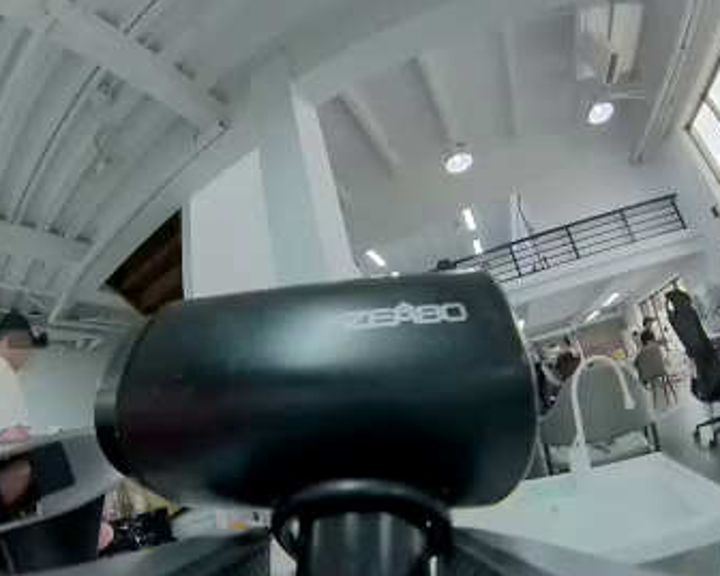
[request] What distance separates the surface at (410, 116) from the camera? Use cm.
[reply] 545.1
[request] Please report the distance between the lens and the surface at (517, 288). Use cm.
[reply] 560.4
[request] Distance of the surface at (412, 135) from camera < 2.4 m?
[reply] no
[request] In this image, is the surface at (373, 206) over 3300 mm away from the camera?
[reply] yes
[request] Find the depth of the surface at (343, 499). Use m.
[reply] 0.076
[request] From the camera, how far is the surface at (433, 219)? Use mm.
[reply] 6466
